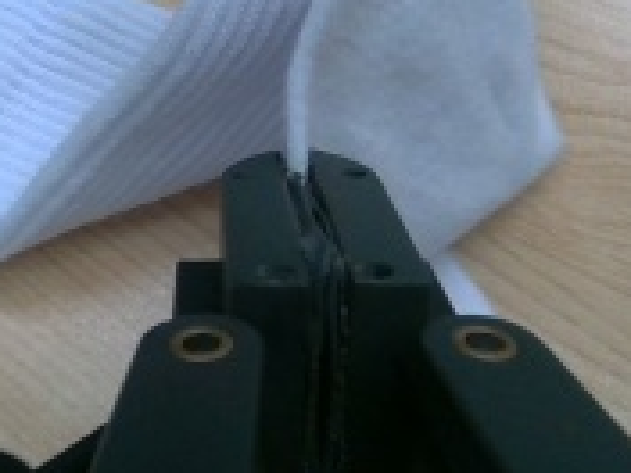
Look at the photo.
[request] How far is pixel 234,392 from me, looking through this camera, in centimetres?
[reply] I'd say 6.7 cm.
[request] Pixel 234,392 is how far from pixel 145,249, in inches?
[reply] 3.2 in
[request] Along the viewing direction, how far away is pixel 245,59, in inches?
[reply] Roughly 4.0 in from the viewpoint.
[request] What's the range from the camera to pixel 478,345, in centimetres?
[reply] It's 7.7 cm away.
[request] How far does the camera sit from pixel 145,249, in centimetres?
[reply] About 14.3 cm.
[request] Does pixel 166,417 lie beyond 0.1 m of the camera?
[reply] No.
